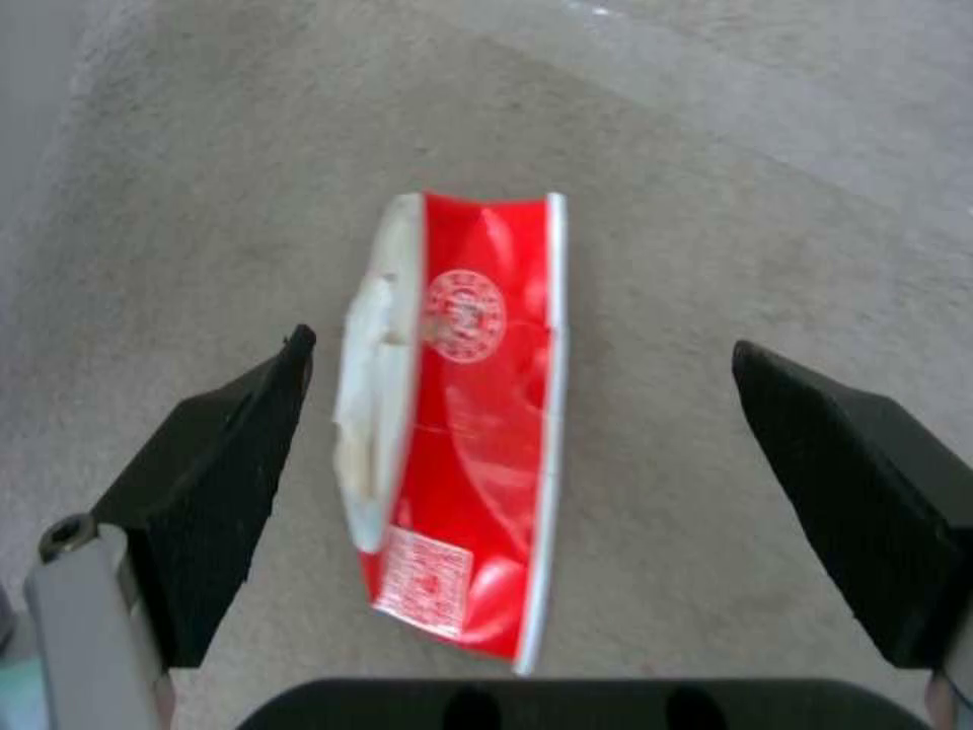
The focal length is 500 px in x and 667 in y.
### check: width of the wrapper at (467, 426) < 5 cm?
no

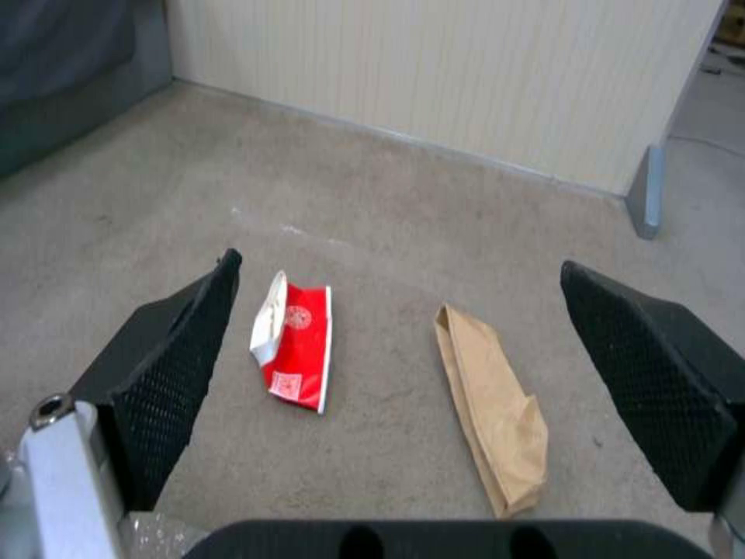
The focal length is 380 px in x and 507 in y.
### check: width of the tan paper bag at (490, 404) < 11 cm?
yes

